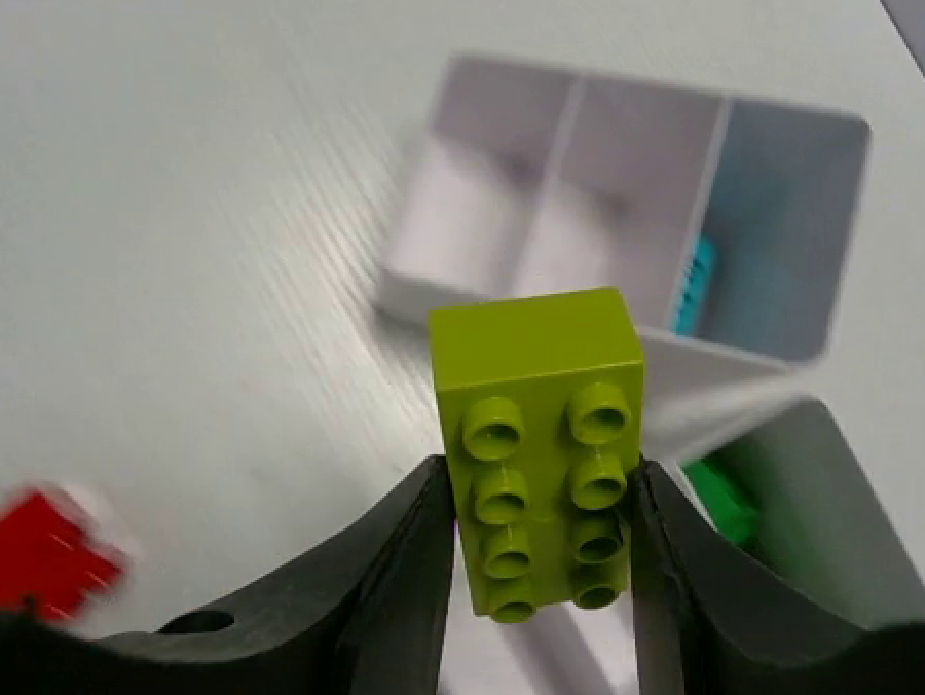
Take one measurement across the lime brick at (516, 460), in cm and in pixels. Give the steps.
Physical size ≈ 3.0 cm
Edge pixels: (450, 469), (637, 444)
Apparent size = √((637 - 450)² + (469 - 444)²) = 189 px
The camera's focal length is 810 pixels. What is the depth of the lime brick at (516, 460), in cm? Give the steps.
Depth = focal length · physical size / apparent size = 810 · 3.0 / 189 = 12.9 cm
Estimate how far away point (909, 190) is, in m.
0.444
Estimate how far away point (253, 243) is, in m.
0.344
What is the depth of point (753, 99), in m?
0.285
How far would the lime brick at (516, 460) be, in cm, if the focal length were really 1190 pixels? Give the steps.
Depth = focal length · physical size / apparent size = 1190 · 3.0 / 189 = 18.9 cm
